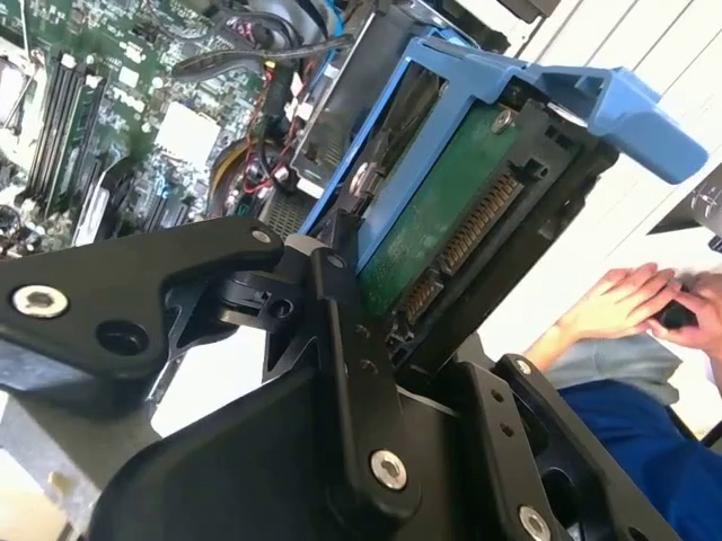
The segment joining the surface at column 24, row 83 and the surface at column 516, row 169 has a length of 17.2 inches.
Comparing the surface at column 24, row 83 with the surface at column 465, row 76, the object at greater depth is the surface at column 24, row 83.
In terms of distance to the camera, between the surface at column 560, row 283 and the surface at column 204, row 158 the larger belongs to the surface at column 560, row 283.
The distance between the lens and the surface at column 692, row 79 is 15.0 inches.
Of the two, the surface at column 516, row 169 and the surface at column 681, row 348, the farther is the surface at column 681, row 348.
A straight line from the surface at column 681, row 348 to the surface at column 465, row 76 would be 35.8 inches long.
